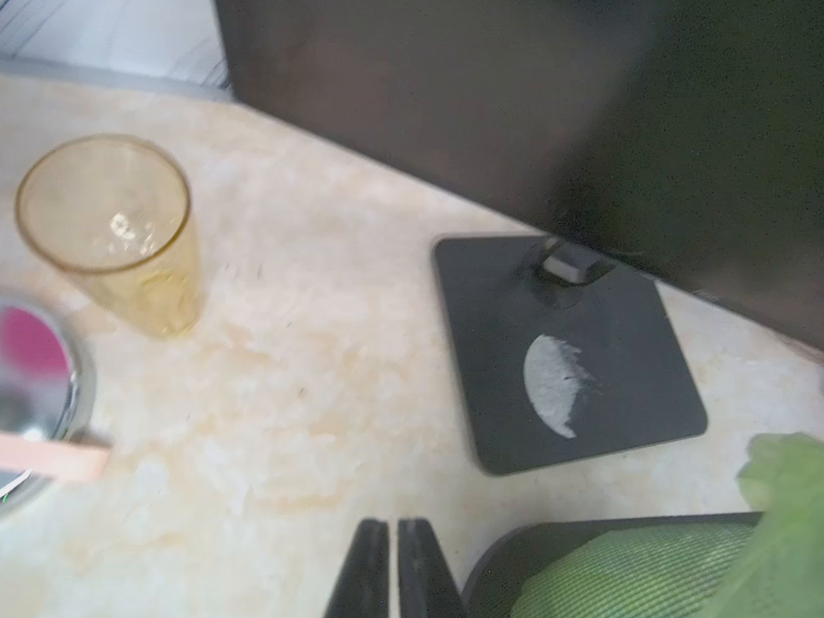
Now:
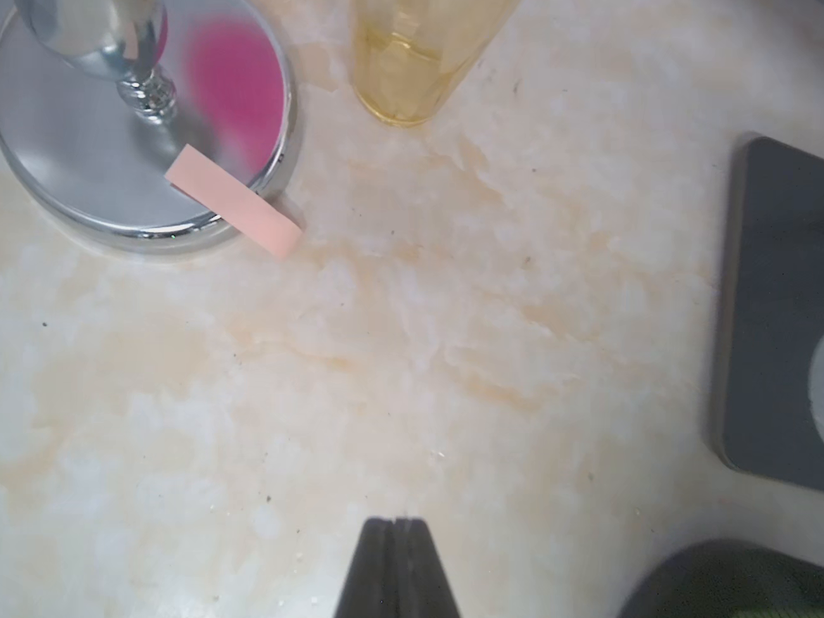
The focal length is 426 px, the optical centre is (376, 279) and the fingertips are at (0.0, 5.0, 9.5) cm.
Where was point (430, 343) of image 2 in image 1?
[240, 489]
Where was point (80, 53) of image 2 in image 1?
out of view
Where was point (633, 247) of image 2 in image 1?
[378, 348]
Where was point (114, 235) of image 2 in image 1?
out of view
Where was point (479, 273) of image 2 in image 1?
[265, 417]
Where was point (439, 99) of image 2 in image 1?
[196, 306]
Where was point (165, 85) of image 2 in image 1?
out of view
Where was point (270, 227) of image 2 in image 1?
[77, 461]
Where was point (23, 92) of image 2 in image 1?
out of view
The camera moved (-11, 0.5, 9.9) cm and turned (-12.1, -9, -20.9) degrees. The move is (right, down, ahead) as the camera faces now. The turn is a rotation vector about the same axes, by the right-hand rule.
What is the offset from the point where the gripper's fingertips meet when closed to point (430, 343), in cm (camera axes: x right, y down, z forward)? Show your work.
Match in image 1: (240, 489)
Lens distortion: small
Corrected for the turn = (240, 489) rotated by (12.1, 9, 20.9) degrees = (273, 339)
Disparity in x = 273 - 430 = -157 px
Pixels from centre = 273 - 376 = -103 px
Depth = (focal length * move right - pixels from centre * move ahead) / disparity = (426 * (-11) - (-103) * 9.9) / (-157) = (-4686 - (-1019.7)) / (-157) = -3666.3 / (-157) = 23.4 cm
Right of the camera: about 2.9 cm
Down from the camera: about 3.3 cm
From the fingertips = (right, down, depth) - fingertips = (2.9, 3.3, 23.4) - (0.0, 5.0, 9.5) = (2.9, -1.7, 13.9) cm
Would the fingertips close on that exact spot? no
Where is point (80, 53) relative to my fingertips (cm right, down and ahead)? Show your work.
Match in image 1: out of view, so can't triangulate
Depth: about 14.9 cm
Right of the camera: about -10.4 cm
Down from the camera: about -7.4 cm
From the fingertips = (right, down, depth) - fingertips = (-10.4, -7.4, 14.9) - (0.0, 5.0, 9.5) = (-10.4, -12.4, 5.4) cm
Would the fingertips close on that exact spot? no
